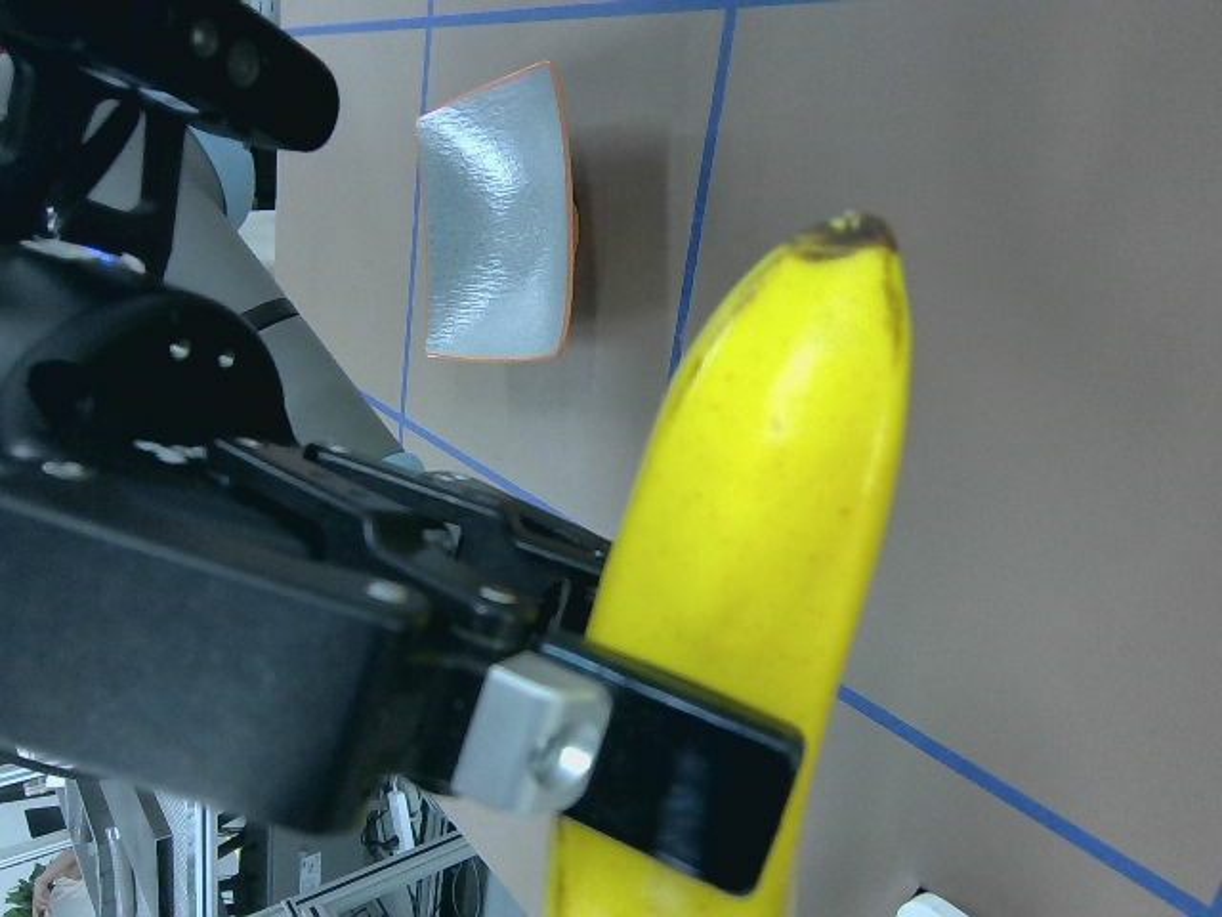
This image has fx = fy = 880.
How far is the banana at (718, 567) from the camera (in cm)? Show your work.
Actual span ≈ 3.7 cm
Edges: (615, 542), (862, 603)
Span in pixels = √((862 - 615)² + (603 - 542)²) = 254 px
Distance = focal length × actual span / span in pixels = 880 × 3.7 / 254 = 12.8 cm
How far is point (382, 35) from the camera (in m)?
0.918
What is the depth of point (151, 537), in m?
0.105
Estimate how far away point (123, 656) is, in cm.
10.4
